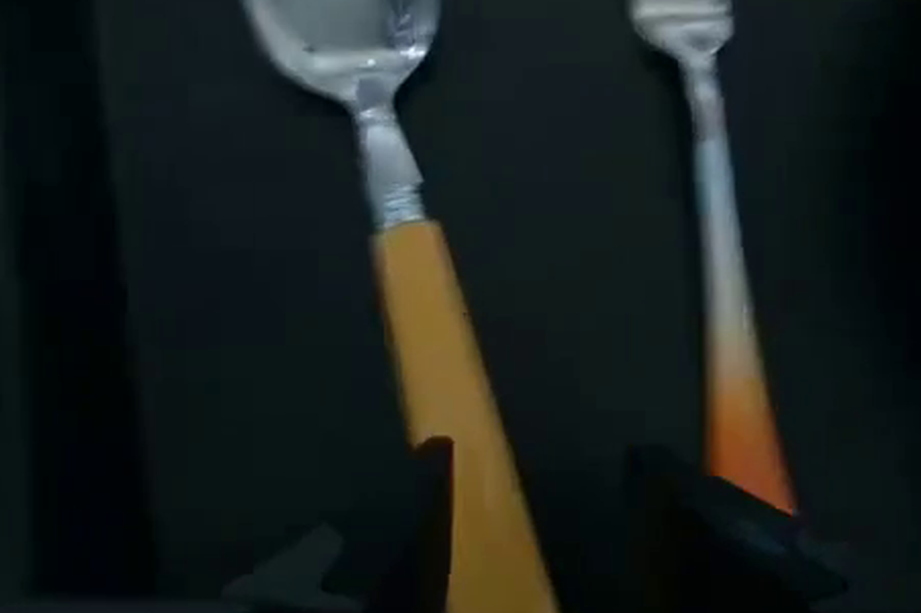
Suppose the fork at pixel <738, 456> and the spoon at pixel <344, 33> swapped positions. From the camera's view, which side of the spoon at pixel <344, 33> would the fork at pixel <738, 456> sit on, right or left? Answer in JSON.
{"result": "left"}
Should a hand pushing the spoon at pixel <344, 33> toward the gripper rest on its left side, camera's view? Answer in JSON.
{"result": "yes"}
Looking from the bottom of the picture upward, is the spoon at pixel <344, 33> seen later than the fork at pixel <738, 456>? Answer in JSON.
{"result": "yes"}
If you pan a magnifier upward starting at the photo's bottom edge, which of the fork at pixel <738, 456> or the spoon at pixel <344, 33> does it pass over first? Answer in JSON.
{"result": "the fork"}
